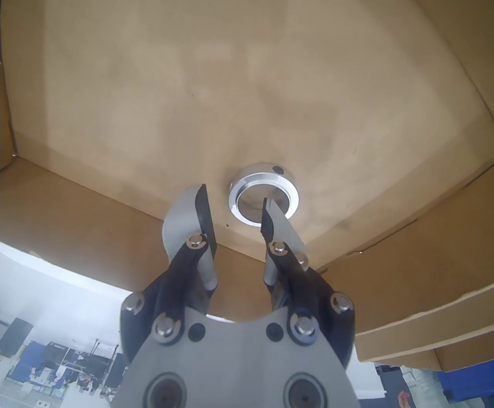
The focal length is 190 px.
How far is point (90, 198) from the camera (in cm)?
14.8
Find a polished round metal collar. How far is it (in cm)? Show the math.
Position in the image: (259, 180)
Opposite edges: (228, 203), (294, 184)
Size in the image = √((294 - 228)² + (203 - 184)²) = 69 px
True size ≈ 4.7 cm
Distance = focal length · true size / size in the image = 190 · 4.7 / 69 = 12.9 cm
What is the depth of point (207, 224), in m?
0.11
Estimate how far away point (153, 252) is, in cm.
15.0
